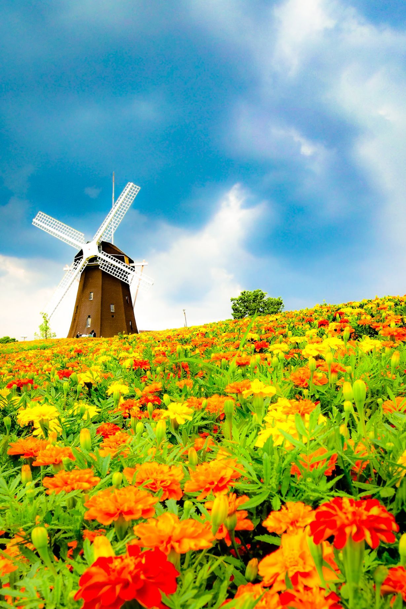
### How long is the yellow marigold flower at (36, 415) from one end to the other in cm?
5.5

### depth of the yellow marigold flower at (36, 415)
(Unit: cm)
55.3

